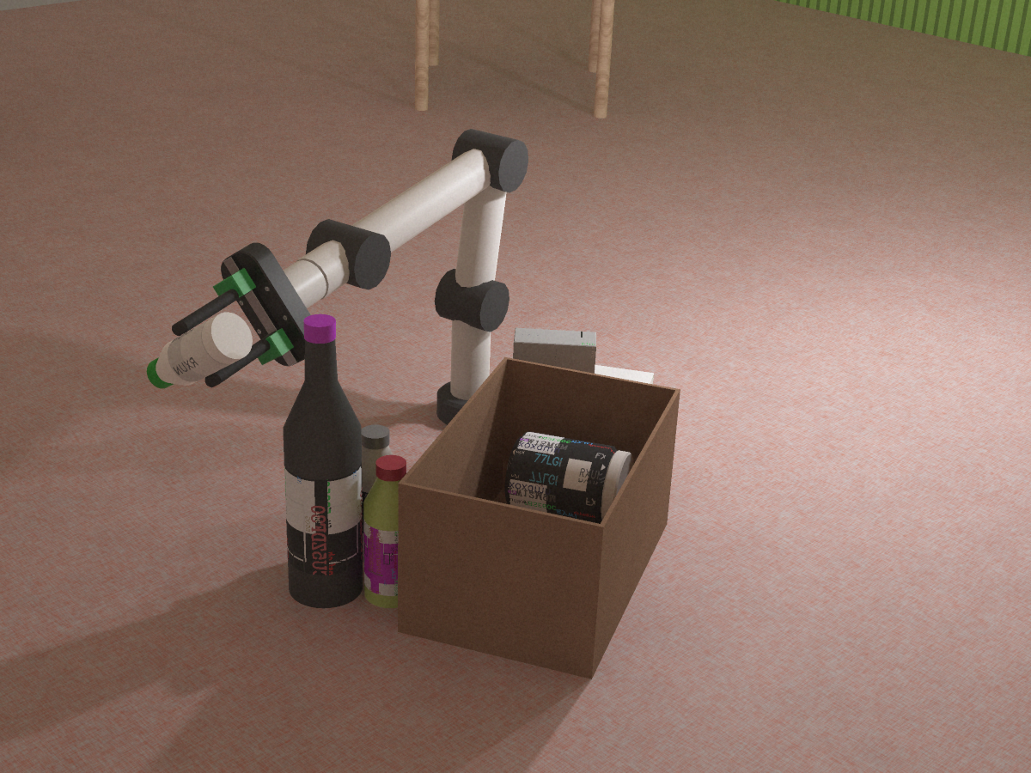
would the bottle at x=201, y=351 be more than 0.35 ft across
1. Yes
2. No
2
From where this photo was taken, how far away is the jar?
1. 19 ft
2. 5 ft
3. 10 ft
2
